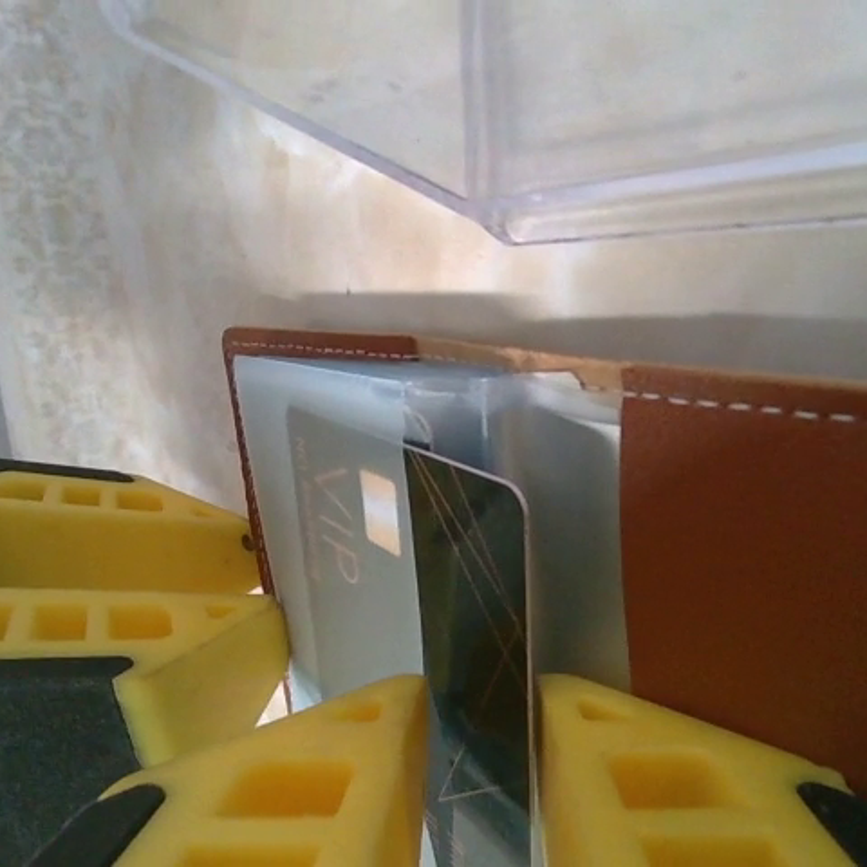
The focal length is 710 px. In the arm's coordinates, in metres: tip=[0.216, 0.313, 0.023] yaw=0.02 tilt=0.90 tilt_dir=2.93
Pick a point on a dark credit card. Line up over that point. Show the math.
Dark credit card: at (466, 595)
Spot straight below the gripper: (481, 709)
Gap right in the image ≈ -0.003 m
Gap up in the image ≈ 0.016 m
Image right, in the arm's axes = (cos(yaw), sin(yaw)) = (cos(0.02), sin(0.02)) = (1.000, 0.020)
Image up, in the arm's axes = (-sin(yaw), cos(yaw)) = (-0.020, 1.000)
Move = gap right × image right + gap up × image up = -0.003 × (1.000, 0.020) + 0.016 × (-0.020, 1.000) = (-0.003, 0.016) m
New position = tip + move = (0.216, 0.313) + (-0.003, 0.016) = (0.213, 0.329) m
Length of the move = √((-0.003)² + 0.016²) = 0.016 m
Lined up before the move (within 0.02 m)? 0.016 < 0.02, so yes
